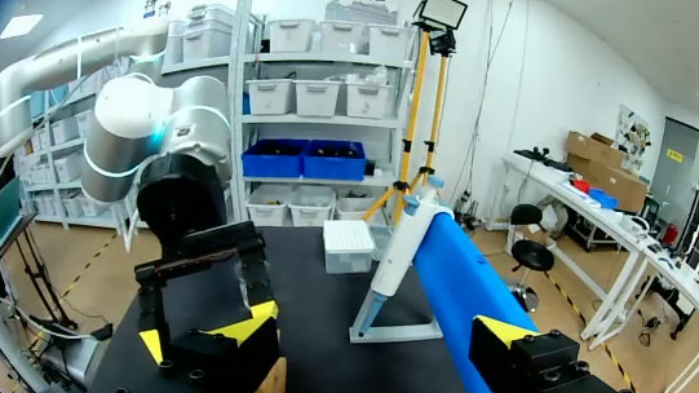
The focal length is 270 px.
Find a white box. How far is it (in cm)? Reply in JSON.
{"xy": [346, 246], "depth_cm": 58.0}
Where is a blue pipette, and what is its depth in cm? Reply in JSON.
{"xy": [403, 244], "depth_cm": 28.6}
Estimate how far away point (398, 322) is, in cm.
48.1
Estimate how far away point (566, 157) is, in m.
2.662
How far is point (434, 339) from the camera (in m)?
0.447
